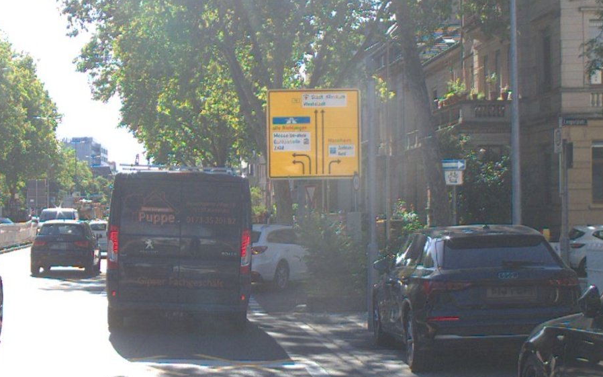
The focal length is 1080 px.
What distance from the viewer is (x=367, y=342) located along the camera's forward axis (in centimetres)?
1400

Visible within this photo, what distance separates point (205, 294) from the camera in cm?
1459

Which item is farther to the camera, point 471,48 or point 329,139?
point 471,48

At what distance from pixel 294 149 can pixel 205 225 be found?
2495 cm

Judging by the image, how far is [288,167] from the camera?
39459 mm

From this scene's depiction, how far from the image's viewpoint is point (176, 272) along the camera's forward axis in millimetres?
14470

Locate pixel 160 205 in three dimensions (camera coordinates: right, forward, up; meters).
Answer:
(-1.90, 14.56, -0.22)

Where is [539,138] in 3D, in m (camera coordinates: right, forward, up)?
(8.46, 39.89, 1.72)

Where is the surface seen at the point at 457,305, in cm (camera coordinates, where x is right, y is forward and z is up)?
(150, 1071, -109)

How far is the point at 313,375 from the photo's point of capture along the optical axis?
11039 millimetres

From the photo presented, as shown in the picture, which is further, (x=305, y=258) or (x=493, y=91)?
(x=493, y=91)

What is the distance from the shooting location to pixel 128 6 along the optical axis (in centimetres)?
4152

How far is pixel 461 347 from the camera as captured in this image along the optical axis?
1086 centimetres

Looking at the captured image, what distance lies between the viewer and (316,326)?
16410 millimetres

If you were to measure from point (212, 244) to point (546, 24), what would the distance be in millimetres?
27289

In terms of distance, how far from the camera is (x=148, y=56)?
135 feet

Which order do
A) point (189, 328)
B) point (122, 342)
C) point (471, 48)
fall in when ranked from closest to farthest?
point (122, 342), point (189, 328), point (471, 48)

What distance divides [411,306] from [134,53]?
3149cm

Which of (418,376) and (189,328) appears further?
(189,328)

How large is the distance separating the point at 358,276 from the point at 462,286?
30.4 feet

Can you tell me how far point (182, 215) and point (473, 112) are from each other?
27.9 m

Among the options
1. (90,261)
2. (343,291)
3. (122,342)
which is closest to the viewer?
(122,342)

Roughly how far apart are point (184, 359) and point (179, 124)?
6552 centimetres
